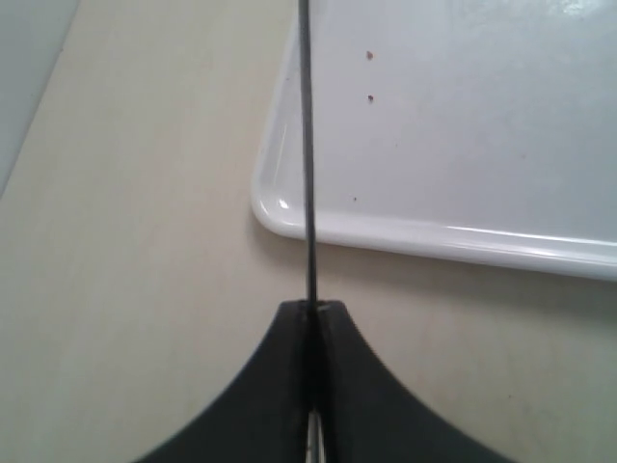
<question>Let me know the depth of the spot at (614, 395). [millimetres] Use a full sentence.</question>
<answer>The depth of the spot at (614, 395) is 183 millimetres.</answer>
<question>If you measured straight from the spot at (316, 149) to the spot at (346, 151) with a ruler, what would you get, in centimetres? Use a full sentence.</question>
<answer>Going straight from the spot at (316, 149) to the spot at (346, 151) covers 1.8 centimetres.</answer>
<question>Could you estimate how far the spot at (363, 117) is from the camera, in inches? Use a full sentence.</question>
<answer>Along the camera's viewing axis, the spot at (363, 117) is 10.4 inches out.</answer>
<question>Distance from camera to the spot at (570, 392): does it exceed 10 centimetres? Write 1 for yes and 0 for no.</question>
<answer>1</answer>
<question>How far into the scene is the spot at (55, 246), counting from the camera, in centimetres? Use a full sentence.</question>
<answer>The estimated depth of the spot at (55, 246) from the camera is 32.8 centimetres.</answer>
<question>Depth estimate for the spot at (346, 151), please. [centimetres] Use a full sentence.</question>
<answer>Looking through the camera, the spot at (346, 151) is about 26.2 centimetres away.</answer>
